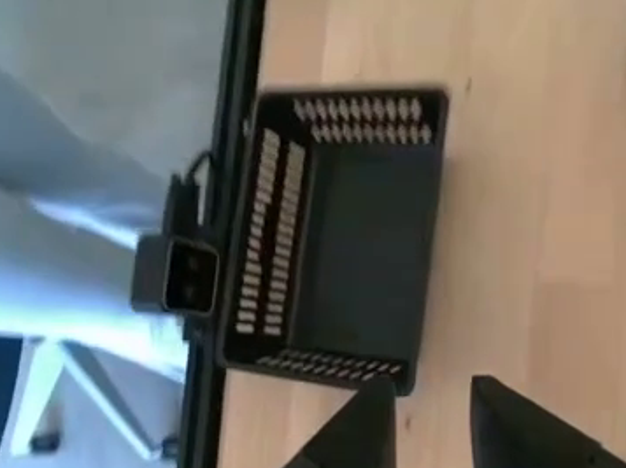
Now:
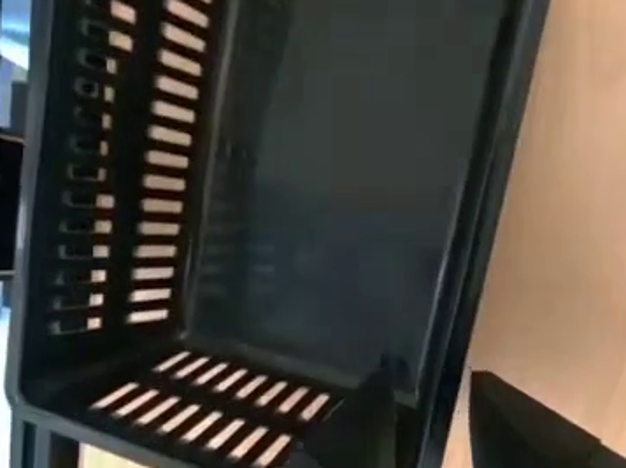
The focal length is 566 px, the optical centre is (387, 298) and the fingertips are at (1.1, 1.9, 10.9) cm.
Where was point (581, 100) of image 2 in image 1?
[475, 209]
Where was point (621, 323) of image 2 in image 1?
[506, 318]
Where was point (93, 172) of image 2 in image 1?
[252, 254]
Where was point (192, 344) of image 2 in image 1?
[291, 345]
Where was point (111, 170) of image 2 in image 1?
[259, 254]
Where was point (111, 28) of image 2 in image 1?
[263, 180]
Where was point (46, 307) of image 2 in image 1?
[235, 317]
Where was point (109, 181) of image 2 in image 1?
[259, 259]
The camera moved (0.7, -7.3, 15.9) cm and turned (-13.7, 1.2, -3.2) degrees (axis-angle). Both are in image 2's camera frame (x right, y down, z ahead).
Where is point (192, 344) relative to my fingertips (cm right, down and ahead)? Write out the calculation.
In image 1: (291, 345)
Lens distortion: small
Corrected for the turn = (291, 345) rotated by (13.7, -1.2, 3.2) degrees = (279, 203)
Disparity in y = 203 - 344 = -141 px
Pixels from centre = 203 - 298 = -95 px
Depth = (focal length * move down - pixels from centre * move ahead) / disparity = (566 * (-7.3) - (-95) * 15.9) / (-141) = (-4131.8 - (-1510.5)) / (-141) = -2621.3 / (-141) = 18.6 cm
Right of the camera = (x - centre x) * depth / focal length = (192 - 387) * 18.6 / 566 = -6.4 cm
Down from the camera = (y - centre y) * depth / focal length = (344 - 298) * 18.6 / 566 = 1.5 cm
From the fingertips = (right, down, depth) - fingertips = (-6.4, 1.5, 18.6) - (1.1, 1.9, 10.9) = (-7.5, -0.4, 7.7) cm
Would closing now pinch that exact spot? no
